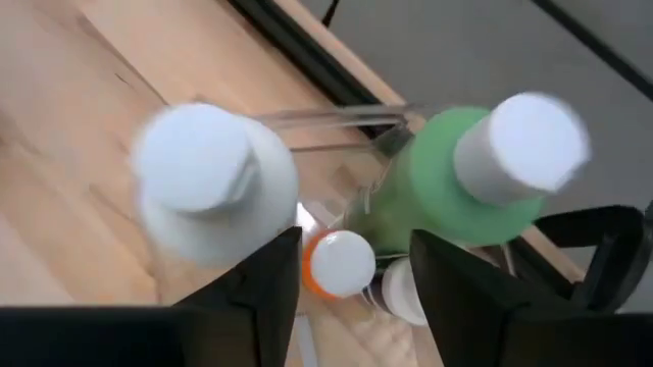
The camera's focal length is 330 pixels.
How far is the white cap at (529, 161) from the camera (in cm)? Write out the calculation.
Real span ≈ 2.6 cm
Edges: (489, 114), (554, 191)
Span in pixels = √((554 - 489)² + (191 - 114)²) = 101 px
Depth = focal length · real span / span in pixels = 330 · 2.6 / 101 = 8.5 cm
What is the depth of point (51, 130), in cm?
24.3
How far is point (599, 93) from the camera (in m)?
1.353
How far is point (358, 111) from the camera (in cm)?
25.7
